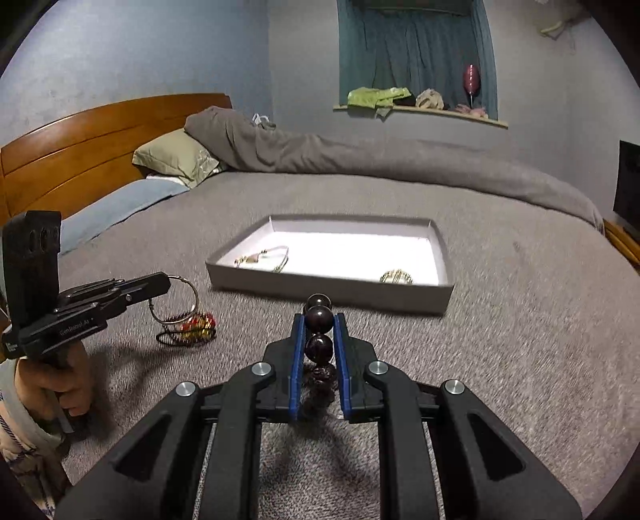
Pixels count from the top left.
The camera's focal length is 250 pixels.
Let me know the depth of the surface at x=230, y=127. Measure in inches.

39.3

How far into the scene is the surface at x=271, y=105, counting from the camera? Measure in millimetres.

2117

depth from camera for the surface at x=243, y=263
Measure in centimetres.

35.6

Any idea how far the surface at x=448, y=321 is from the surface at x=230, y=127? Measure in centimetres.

118.5

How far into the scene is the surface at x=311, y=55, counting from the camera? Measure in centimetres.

173.4

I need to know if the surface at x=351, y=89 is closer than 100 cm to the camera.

no

